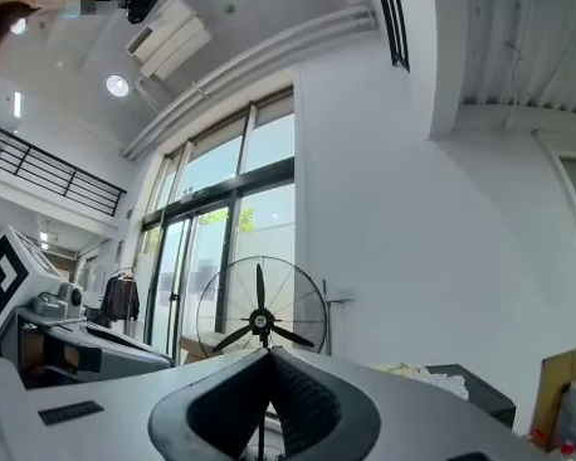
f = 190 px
Q: Say the depth of the spot at (387, 190). Tell me briefly.
A: I'd say 1.27 m.
Q: Quick one: depth of the fan at pixel (260, 315)? Tell me briefly.
A: Roughly 0.98 m.
Q: How far are the fan at pixel (260, 315) and the spot at (287, 78) from each other? Tell me briefly.
A: ~3.33 m
Q: What's the distance to the spot at (381, 174) from the camera position? Tell me briefly.
A: Around 1.33 m.
Q: How far does the spot at (142, 192) lie from the point of view of this shot? Tell me briefly.
A: 3.32 m.
Q: Between the spot at (257, 144) and the spot at (381, 174), what's the distance? Tell me briefly.
A: ~1.86 m
Q: How far back from the lens is the spot at (335, 278)? Tell me briefly.
A: The depth is 1.21 m.
